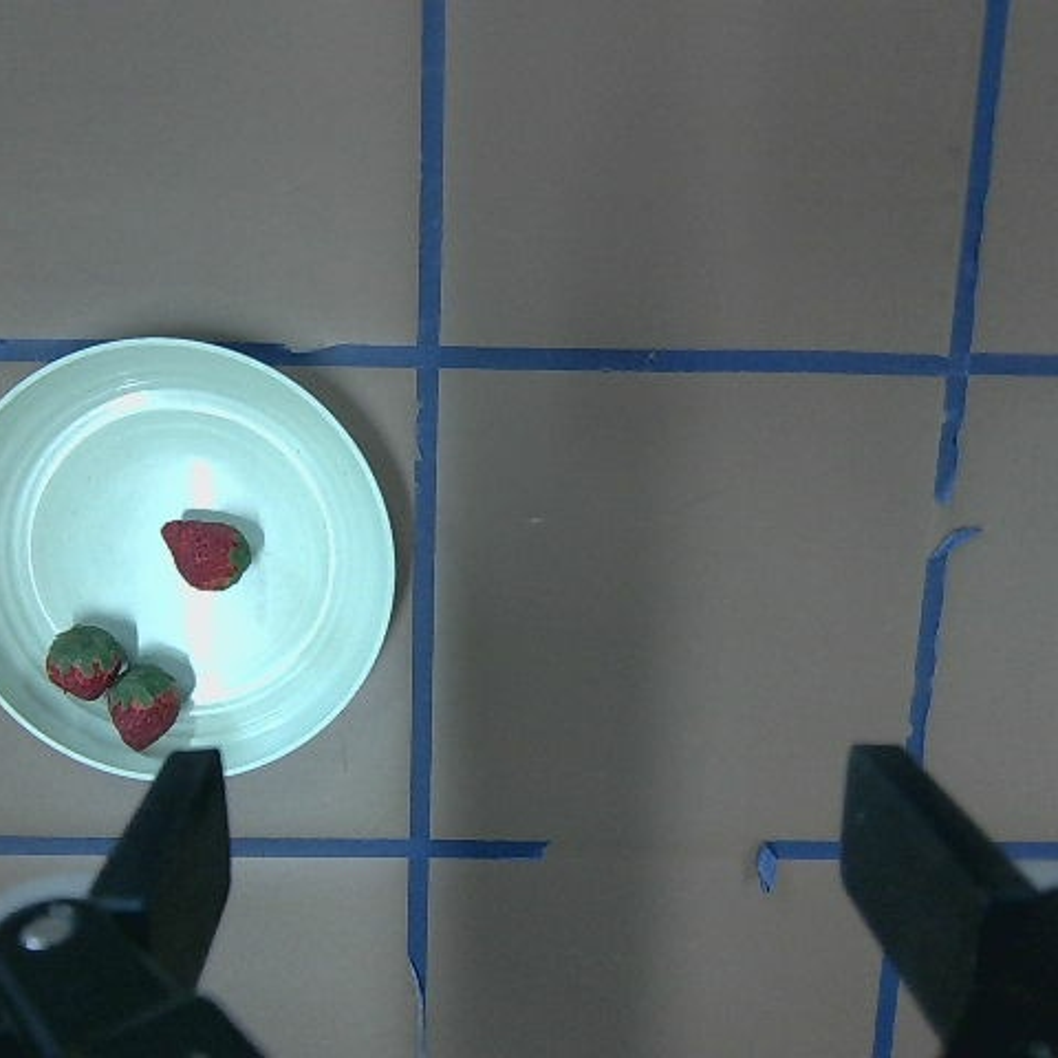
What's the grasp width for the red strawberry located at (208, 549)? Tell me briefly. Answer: 3.3 cm wide.
